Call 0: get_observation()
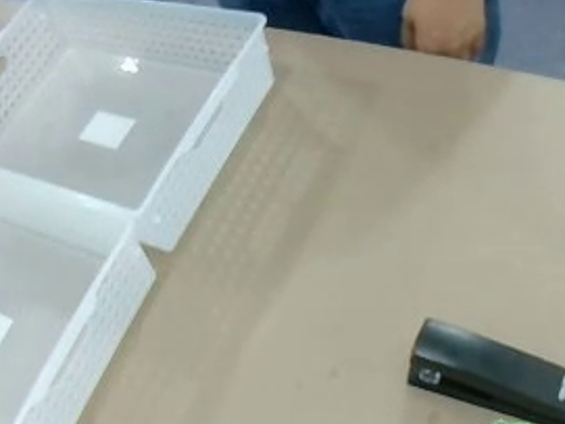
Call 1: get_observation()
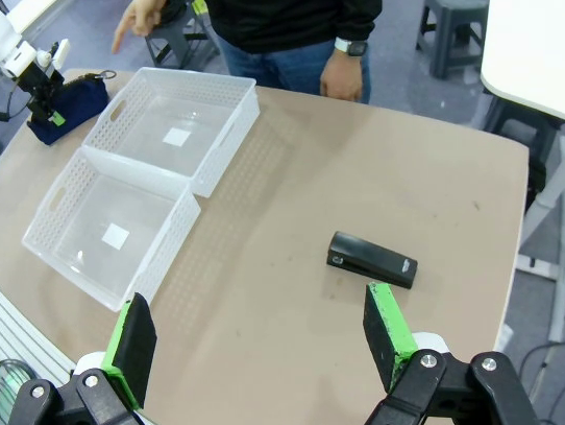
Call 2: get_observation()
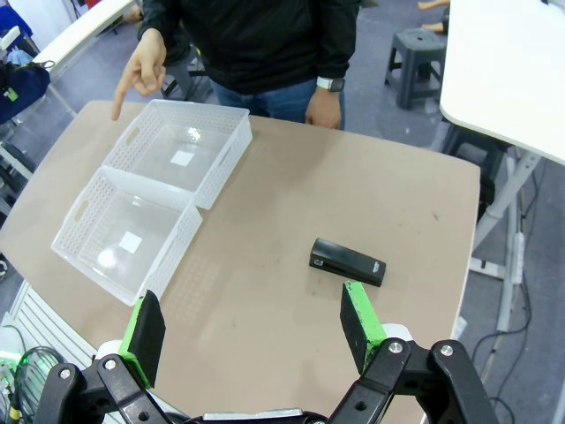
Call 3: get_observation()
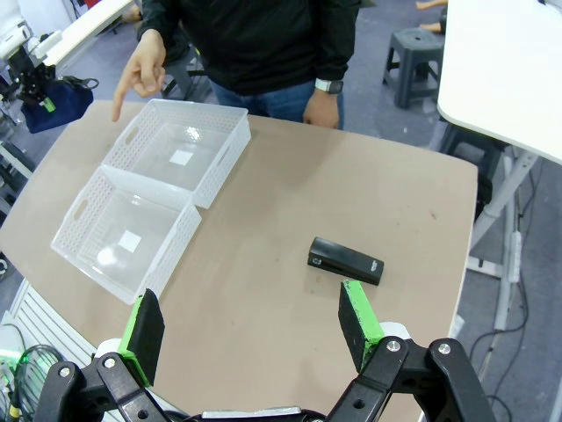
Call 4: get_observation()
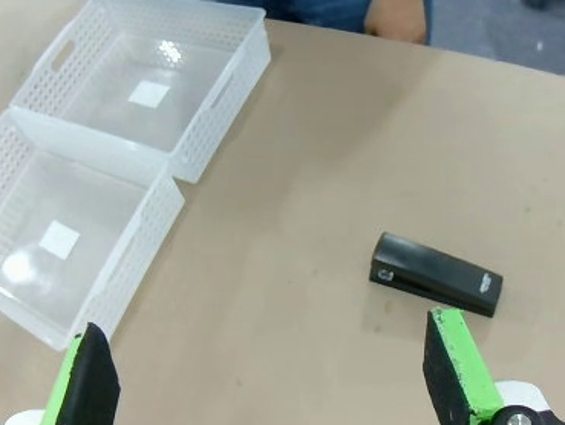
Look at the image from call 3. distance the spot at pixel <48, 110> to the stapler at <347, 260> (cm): 70
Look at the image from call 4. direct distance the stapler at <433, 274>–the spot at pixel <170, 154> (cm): 27
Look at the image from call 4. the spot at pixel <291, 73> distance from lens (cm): 65
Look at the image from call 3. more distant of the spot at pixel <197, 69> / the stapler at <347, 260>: spot at pixel <197, 69>
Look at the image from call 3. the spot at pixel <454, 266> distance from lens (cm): 46
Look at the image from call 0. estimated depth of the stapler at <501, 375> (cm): 44
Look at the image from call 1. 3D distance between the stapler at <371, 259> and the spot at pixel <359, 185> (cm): 14
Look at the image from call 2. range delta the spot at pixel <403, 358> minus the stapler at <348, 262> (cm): -36
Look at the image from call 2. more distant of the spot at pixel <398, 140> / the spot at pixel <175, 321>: spot at pixel <398, 140>
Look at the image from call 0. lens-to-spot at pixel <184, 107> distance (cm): 69
